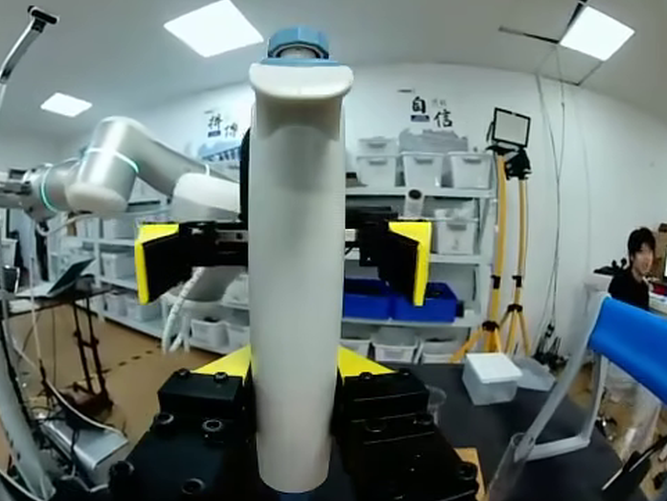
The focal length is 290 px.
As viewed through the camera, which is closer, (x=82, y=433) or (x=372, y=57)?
(x=82, y=433)

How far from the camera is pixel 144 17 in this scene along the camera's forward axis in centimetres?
127.5

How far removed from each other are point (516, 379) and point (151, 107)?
13.372 ft

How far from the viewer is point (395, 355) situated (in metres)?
1.87

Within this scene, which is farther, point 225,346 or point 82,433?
point 225,346

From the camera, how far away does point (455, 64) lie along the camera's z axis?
212.5 cm

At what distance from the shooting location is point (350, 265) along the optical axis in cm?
245.6

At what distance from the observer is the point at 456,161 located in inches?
67.50

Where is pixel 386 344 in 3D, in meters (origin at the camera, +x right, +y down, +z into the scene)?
(0.389, 0.672, 2.006)

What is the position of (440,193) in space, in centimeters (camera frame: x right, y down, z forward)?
(68.7, -35.3, 175.9)

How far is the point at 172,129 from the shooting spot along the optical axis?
2.76 m

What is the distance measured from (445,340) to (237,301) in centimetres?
159.5

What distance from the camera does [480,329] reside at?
1656mm

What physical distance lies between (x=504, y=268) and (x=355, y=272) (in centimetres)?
127.1

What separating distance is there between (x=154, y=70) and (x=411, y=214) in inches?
106.07

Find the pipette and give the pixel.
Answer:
[297,293]

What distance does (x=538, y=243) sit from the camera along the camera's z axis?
6.792ft

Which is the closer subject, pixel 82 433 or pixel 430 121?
pixel 82 433
